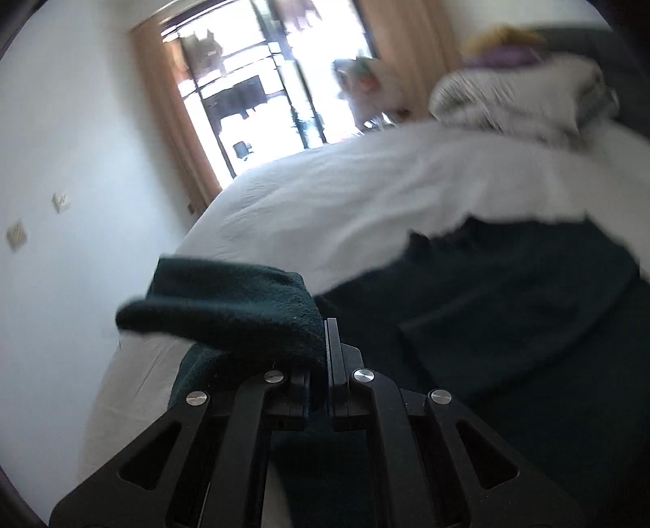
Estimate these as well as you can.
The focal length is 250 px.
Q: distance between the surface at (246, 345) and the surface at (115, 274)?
Straight line: 145.1 cm.

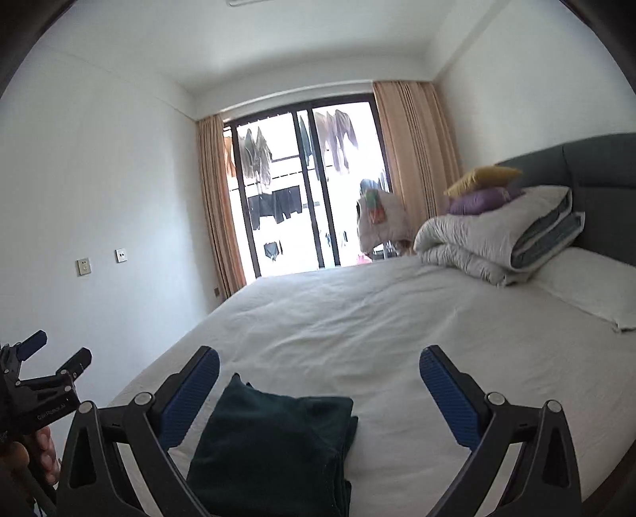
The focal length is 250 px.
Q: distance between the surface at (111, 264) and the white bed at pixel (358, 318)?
Straight line: 145.8 cm.

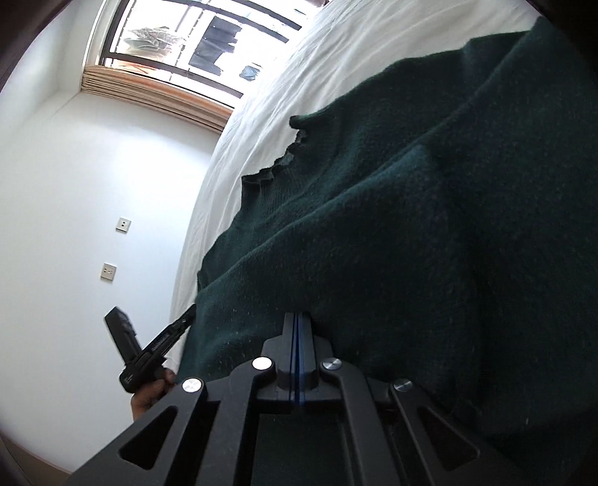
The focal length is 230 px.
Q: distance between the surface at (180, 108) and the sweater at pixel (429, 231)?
Straight line: 262.5 cm.

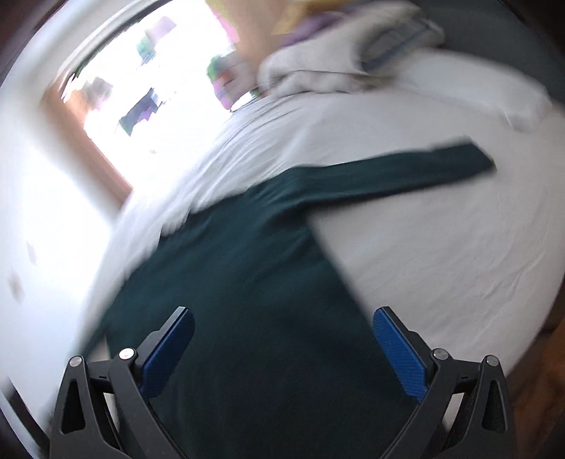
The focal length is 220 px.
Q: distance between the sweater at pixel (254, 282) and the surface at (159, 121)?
Straight line: 291.8 cm.

